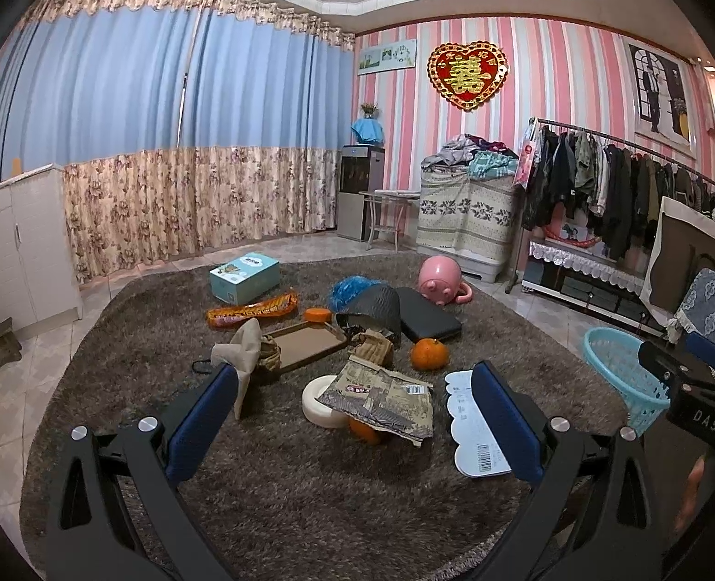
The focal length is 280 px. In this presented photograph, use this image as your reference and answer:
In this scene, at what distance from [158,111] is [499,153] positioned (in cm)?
274.8

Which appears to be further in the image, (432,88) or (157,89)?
(432,88)

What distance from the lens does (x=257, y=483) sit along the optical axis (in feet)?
0.583

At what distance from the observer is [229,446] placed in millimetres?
207

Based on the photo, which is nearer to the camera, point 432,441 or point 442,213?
point 432,441

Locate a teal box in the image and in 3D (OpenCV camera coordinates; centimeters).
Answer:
[245, 278], at (-17.9, -1.9, 43.2)

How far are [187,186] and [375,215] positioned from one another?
1.871m

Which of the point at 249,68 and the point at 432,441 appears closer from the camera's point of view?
the point at 432,441

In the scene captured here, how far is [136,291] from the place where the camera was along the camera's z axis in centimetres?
41.9

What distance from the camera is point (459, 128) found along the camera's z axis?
7.456 ft

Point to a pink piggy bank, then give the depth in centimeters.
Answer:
(440,280), 47.1 centimeters

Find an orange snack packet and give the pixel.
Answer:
(252, 310)

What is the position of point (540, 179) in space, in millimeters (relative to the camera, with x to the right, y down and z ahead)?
(1258, -752, 1555)

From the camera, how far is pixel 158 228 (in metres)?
1.862

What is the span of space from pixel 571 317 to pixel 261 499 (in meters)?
2.139

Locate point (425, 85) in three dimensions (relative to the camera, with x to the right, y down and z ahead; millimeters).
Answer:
(709, -2093, 2299)

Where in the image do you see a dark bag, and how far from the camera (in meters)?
(373, 310), 0.365 meters

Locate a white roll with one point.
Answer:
[319,400]

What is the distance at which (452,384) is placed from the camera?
28.4 cm

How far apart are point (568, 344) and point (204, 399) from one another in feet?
5.830

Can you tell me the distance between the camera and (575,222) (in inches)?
71.38

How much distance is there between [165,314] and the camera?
379mm

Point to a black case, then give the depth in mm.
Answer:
(426, 315), 423 mm
